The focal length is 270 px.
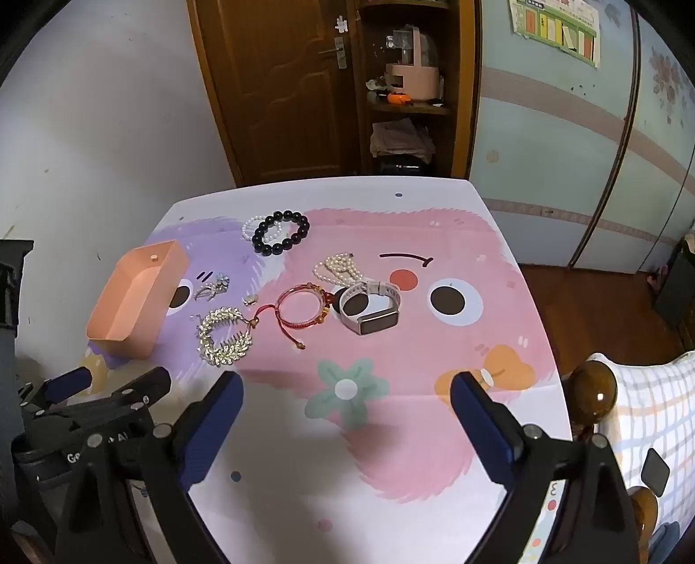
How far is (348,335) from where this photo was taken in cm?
28.0

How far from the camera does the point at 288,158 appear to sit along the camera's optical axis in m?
1.581

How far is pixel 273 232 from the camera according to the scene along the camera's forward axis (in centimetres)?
41.3

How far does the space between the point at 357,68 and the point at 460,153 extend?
797 millimetres

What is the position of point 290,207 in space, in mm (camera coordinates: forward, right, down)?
(457, -100, -132)

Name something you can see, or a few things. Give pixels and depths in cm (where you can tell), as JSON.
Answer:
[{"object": "black bead bracelet", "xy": [282, 232]}, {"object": "pastel cartoon cloth", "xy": [435, 240], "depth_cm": 37.1}, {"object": "pearl strand", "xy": [337, 267]}, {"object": "gold leaf hair comb", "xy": [224, 331], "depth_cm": 29.3}, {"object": "empty peach box", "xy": [133, 300], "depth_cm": 33.9}, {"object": "wooden door", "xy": [280, 81], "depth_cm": 118.1}]

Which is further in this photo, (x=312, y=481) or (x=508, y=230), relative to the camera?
(x=508, y=230)

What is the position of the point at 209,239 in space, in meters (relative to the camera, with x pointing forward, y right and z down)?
(0.422, -0.238, -0.077)

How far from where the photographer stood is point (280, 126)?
1.406 metres

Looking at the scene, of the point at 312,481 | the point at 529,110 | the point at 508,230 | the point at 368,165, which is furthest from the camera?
the point at 368,165

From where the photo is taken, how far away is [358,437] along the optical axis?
208mm

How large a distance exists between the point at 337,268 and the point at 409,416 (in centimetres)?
19.6

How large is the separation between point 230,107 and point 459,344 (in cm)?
173.2

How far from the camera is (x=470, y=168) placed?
87.9cm

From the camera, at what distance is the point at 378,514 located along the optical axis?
0.159m

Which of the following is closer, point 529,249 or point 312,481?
point 312,481

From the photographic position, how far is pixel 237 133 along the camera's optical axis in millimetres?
1429

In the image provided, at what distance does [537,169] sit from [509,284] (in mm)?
870
